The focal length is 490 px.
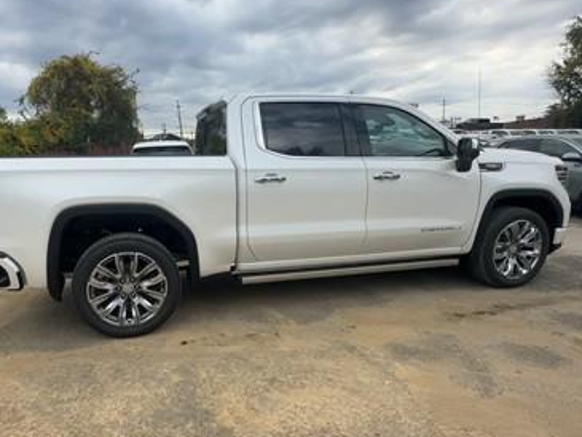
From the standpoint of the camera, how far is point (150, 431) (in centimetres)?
246

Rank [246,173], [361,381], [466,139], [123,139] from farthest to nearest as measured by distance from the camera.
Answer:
[123,139] > [466,139] > [246,173] > [361,381]

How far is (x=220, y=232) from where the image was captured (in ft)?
12.6

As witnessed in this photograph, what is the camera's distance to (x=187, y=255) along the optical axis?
388cm

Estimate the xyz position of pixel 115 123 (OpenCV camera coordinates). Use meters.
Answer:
(-12.06, -6.49, 32.72)

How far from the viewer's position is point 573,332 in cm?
401

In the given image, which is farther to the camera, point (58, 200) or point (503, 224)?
point (503, 224)

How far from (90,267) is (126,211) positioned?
1.60 feet

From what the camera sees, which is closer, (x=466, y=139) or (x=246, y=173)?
(x=246, y=173)

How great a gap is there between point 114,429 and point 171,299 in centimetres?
133

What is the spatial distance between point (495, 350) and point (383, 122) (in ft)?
6.86

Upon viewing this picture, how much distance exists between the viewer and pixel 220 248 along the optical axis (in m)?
3.86

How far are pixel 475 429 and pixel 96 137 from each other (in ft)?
107

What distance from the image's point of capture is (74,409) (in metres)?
2.63

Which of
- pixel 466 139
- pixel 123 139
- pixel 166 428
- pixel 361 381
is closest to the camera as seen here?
pixel 166 428

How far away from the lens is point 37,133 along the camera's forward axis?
2630 cm

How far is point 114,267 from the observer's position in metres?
3.55

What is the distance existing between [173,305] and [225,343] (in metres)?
0.52

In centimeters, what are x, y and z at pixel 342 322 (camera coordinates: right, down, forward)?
(39, 85, 403)

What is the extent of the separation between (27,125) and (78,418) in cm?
2820

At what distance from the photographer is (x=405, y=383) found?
10.1 ft

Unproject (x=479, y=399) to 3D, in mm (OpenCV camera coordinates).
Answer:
(1056, 1037, 2934)
